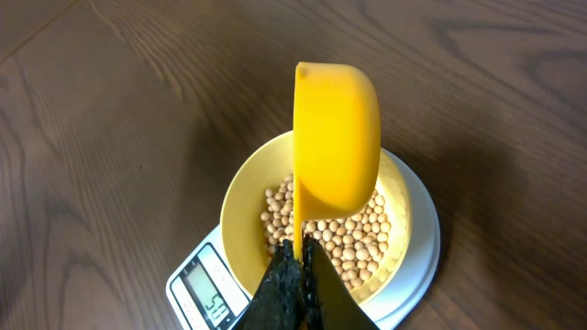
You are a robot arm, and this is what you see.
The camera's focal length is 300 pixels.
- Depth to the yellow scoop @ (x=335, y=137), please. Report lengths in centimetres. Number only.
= 9.7
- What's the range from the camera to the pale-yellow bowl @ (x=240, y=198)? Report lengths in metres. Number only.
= 0.210
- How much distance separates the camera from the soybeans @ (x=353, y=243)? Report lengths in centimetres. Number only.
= 20.0
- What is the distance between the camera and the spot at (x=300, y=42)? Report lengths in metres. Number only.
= 0.375
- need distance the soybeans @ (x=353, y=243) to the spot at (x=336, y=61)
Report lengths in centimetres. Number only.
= 22.2
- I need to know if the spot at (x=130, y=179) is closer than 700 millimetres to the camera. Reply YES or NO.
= YES.
